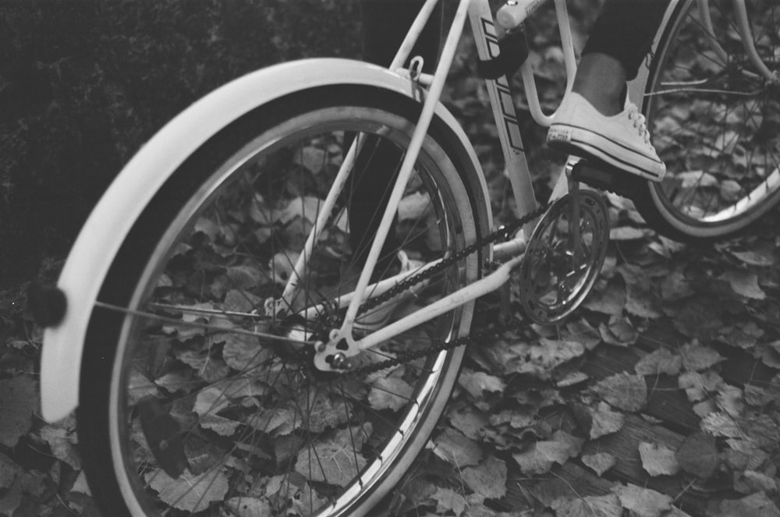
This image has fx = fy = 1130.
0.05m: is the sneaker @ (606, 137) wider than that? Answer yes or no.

Yes.

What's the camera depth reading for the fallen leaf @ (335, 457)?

About 1.56m.

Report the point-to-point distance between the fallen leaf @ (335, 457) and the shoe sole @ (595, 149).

About 0.55m.

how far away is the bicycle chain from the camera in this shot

About 1.47m.

